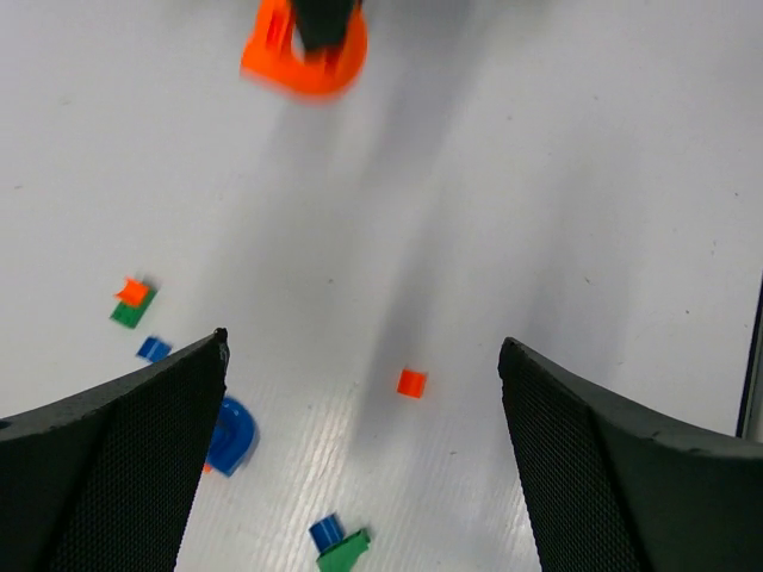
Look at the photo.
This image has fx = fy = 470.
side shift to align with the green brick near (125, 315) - left 176mm
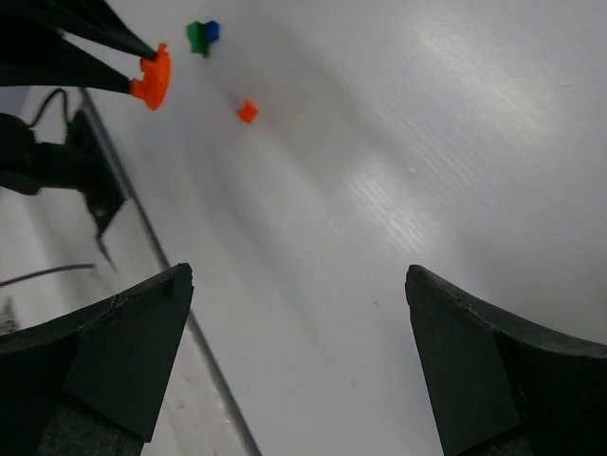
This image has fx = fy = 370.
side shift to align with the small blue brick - left 98mm
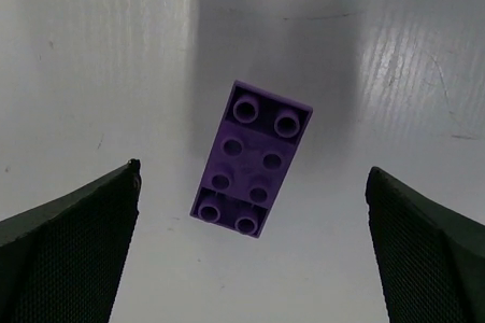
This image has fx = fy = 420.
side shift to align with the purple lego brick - right 3mm
